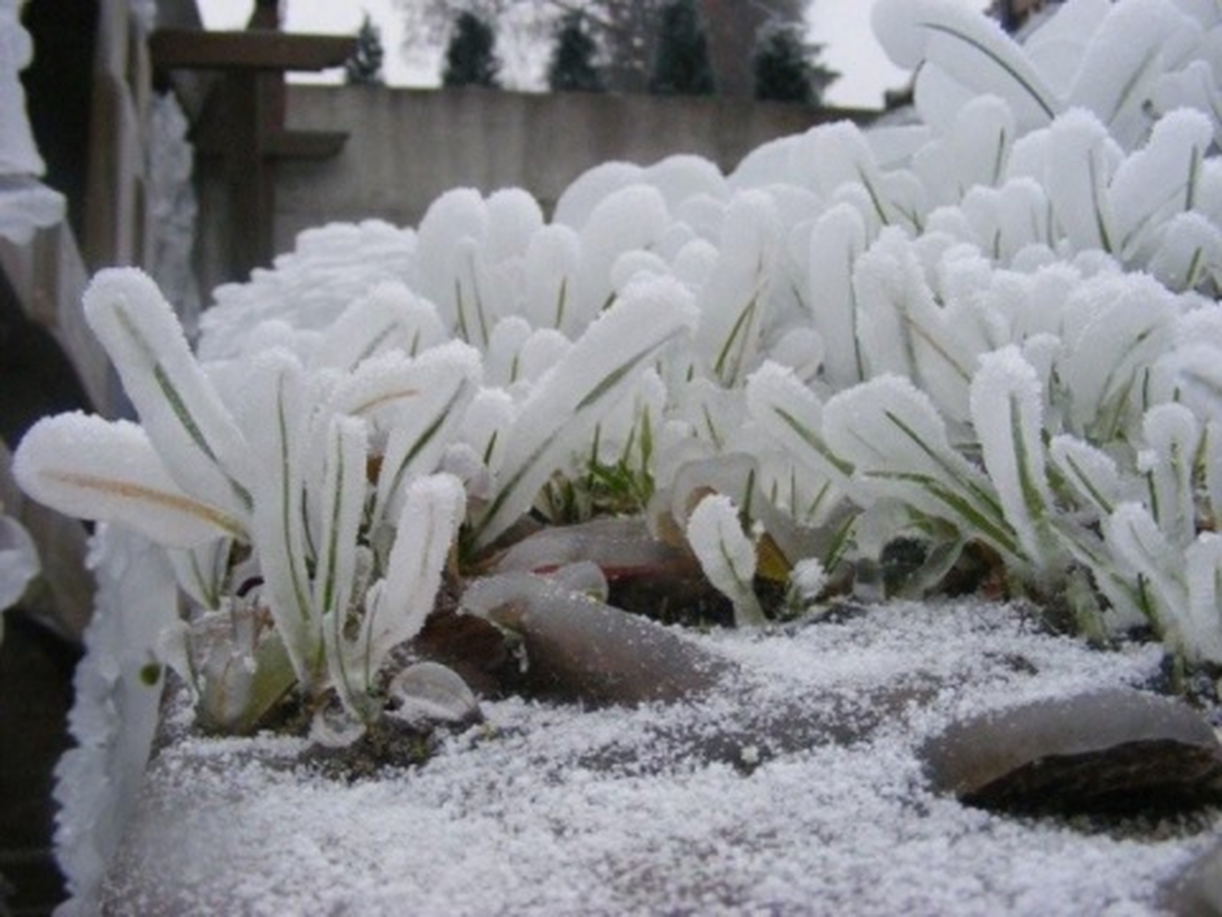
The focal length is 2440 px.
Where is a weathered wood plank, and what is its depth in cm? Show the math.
Pixel: (248, 49)
Edge pixels: (148, 49), (355, 49)
Span in pixels = 355 - 148 = 207 px
Physical span ~ 30.0 cm
Depth = focal length * physical span / span in pixels = 2440 * 30.0 / 207 = 353.6 cm
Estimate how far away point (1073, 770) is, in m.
1.467
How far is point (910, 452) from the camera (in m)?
1.533
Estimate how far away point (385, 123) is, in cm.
404.2
